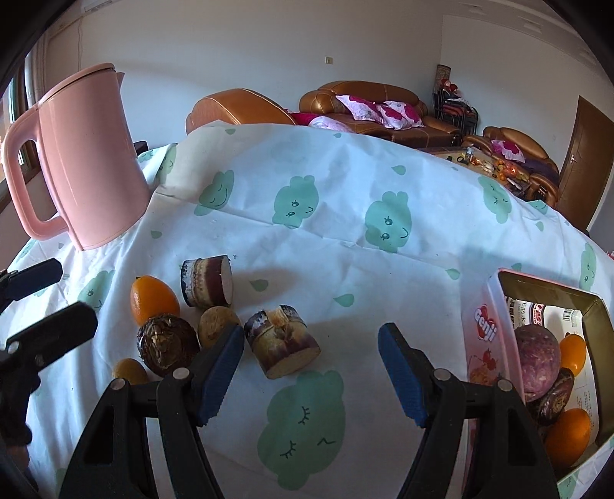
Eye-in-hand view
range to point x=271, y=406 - 11.0 cm
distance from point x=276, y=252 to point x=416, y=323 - 12.0 cm
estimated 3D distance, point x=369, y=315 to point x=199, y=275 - 11.3 cm
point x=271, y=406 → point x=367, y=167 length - 21.5 cm
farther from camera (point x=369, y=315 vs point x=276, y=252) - Point x=276, y=252
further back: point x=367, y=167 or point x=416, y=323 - Point x=367, y=167
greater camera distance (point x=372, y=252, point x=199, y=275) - Point x=372, y=252
